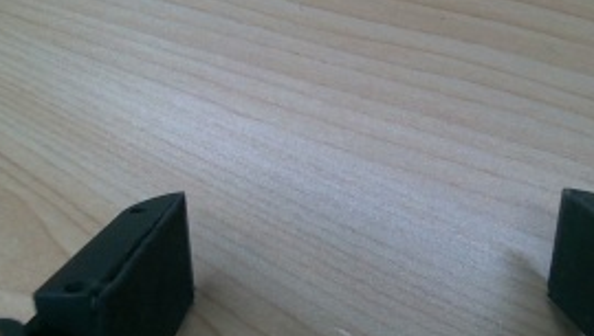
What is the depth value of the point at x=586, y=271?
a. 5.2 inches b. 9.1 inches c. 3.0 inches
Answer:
c. 3.0 inches
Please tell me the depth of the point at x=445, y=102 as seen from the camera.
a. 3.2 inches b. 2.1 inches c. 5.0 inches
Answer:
c. 5.0 inches
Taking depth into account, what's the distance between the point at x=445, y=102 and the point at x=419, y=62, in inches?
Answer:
0.6 inches
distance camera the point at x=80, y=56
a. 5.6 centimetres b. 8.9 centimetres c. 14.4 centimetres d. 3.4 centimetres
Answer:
c. 14.4 centimetres
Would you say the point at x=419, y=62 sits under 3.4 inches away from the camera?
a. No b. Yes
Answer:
a. No
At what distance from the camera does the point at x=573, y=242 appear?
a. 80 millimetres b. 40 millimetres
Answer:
a. 80 millimetres
